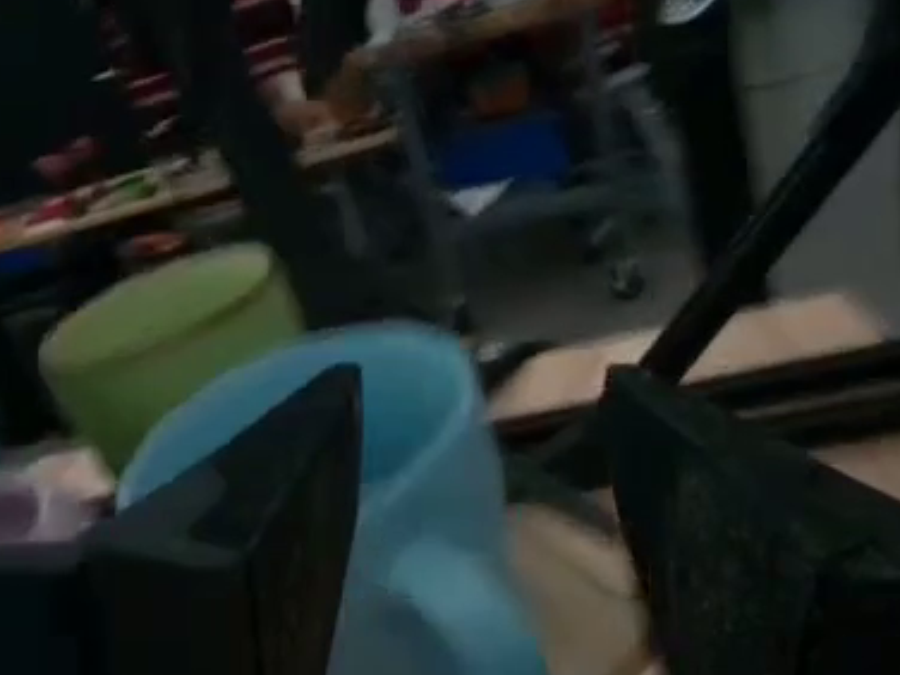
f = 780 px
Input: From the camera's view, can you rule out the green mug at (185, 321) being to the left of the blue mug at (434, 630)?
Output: no
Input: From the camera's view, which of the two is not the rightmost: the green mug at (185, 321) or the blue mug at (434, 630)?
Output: the green mug
